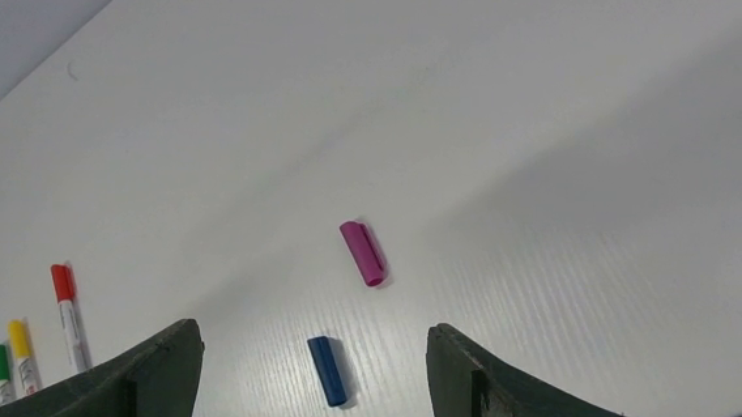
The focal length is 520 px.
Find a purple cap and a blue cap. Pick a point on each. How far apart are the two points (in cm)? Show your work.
Purple cap: pixel (369, 260), depth ~ 29.4 cm
Blue cap: pixel (319, 345), depth ~ 29.3 cm
Offset across the image ~ 5.6 cm
Depth offset = 29.4 - 29.3 = 0.1 cm
Straight-line distance = sqrt(offset across the image**2 + depth offset**2) = sqrt(5.6**2 + 0.1**2) = 5.6 cm
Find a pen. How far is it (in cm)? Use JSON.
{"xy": [17, 336], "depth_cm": 45.3}
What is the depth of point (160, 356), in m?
0.113
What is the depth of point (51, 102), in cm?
55.3
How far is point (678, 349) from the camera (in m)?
0.215
